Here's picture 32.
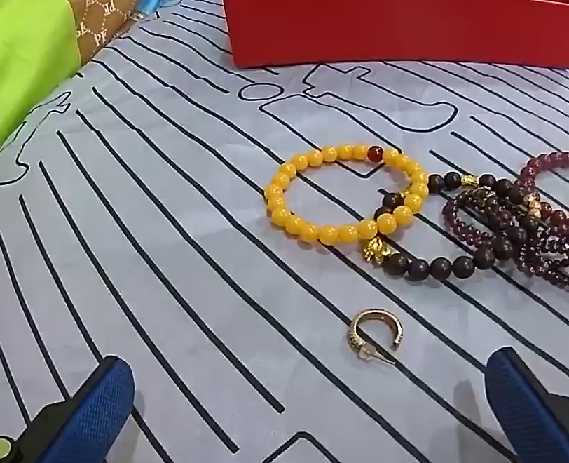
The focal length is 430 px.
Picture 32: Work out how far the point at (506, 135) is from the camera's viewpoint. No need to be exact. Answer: The estimated depth of the point at (506, 135) from the camera is 20 centimeters.
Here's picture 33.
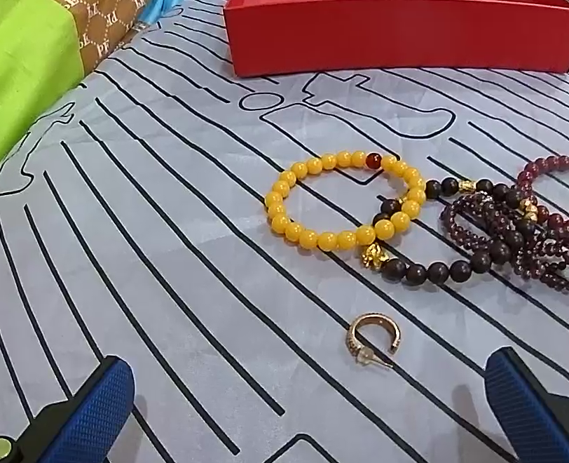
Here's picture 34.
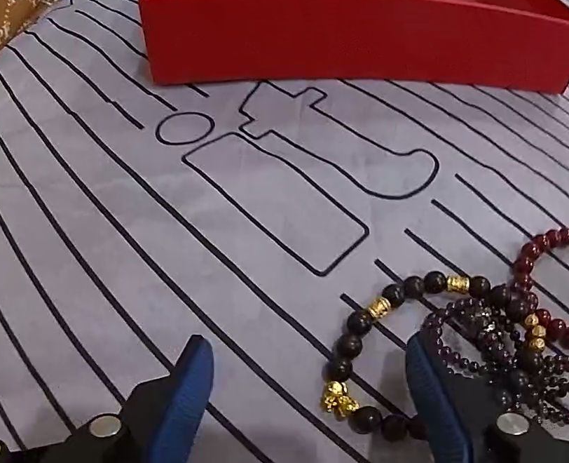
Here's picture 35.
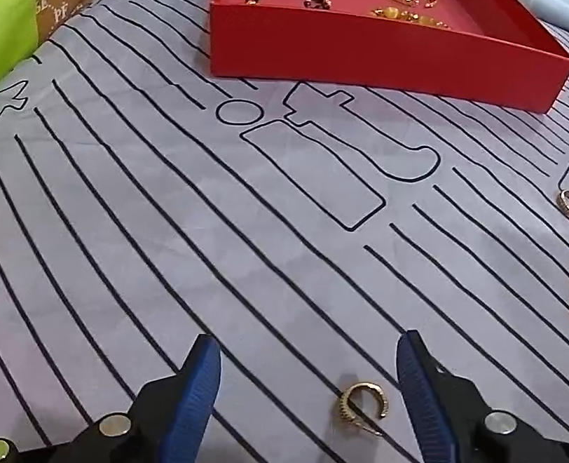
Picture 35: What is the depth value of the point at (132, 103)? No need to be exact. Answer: The scene depth at the point at (132, 103) is 22 centimeters.
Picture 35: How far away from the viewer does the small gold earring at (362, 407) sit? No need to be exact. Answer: The small gold earring at (362, 407) has a depth from the camera of 14 centimeters.
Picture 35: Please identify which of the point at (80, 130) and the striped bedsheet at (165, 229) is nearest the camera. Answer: Between the point at (80, 130) and the striped bedsheet at (165, 229), the lens is nearest to the striped bedsheet at (165, 229).
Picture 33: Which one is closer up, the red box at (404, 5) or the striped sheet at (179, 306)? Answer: When the red box at (404, 5) and the striped sheet at (179, 306) are compared by distance to the camera, the closer is the striped sheet.
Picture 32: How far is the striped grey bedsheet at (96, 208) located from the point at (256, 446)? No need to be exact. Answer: Between the striped grey bedsheet at (96, 208) and the point at (256, 446), the distance is 13 centimeters.
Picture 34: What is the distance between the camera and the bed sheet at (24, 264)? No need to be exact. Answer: In camera coordinates, the bed sheet at (24, 264) has a depth of 14 centimeters.
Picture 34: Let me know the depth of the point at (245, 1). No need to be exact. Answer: The scene depth at the point at (245, 1) is 17 centimeters.
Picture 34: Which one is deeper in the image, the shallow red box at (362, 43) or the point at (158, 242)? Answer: For the point at (158, 242) versus the shallow red box at (362, 43), the deeper object is the shallow red box at (362, 43).
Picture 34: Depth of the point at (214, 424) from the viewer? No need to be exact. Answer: The camera is separated from the point at (214, 424) by 12 centimeters.
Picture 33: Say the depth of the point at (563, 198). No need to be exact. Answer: The point at (563, 198) sits 17 centimeters from the camera.
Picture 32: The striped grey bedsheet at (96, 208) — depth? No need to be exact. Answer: The distance from the camera to the striped grey bedsheet at (96, 208) is 19 centimeters.
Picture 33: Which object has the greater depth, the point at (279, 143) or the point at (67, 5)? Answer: When the point at (279, 143) and the point at (67, 5) are compared by camera distance, the farther is the point at (67, 5).
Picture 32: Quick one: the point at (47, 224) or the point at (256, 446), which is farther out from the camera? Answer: Of the point at (256, 446) and the point at (47, 224), the one sitting further away is the point at (47, 224).
